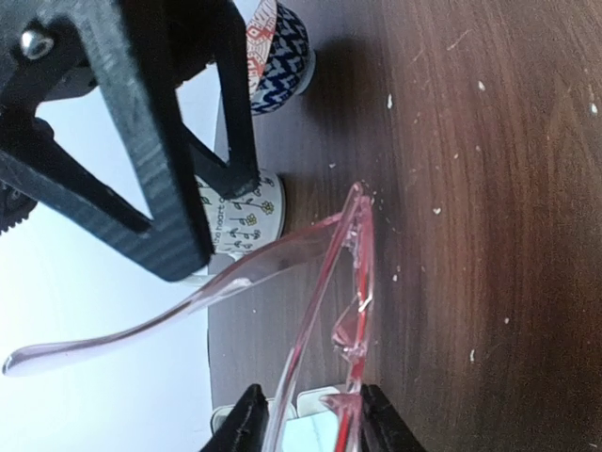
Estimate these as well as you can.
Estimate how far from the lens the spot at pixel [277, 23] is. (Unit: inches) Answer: 8.3
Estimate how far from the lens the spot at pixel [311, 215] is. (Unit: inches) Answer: 10.0
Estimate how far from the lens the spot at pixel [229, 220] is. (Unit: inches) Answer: 10.4
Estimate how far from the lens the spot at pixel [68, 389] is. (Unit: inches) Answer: 18.9
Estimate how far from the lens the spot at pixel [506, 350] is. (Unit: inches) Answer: 4.2
